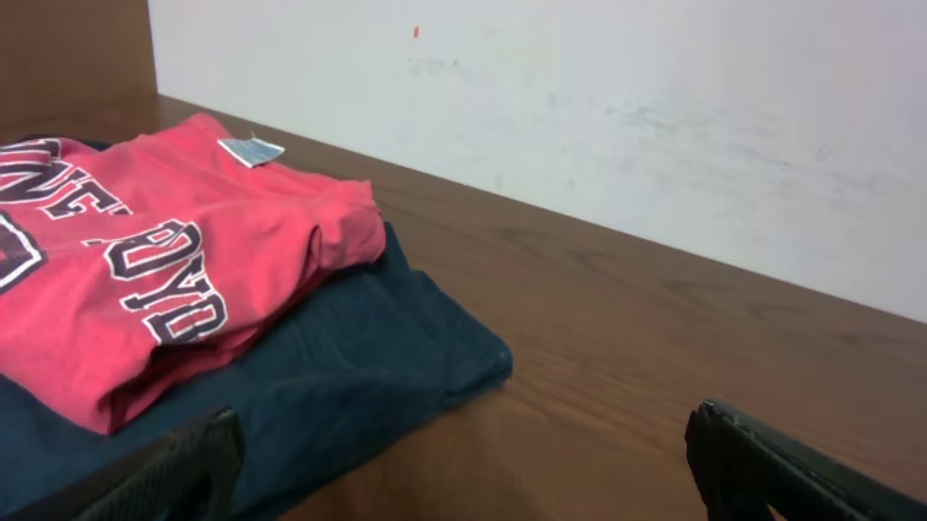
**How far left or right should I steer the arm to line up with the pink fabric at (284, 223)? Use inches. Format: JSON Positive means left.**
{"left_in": 3.9}

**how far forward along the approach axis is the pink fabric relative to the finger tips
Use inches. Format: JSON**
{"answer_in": 6.5}

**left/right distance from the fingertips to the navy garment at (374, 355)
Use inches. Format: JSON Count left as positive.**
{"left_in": 2.0}

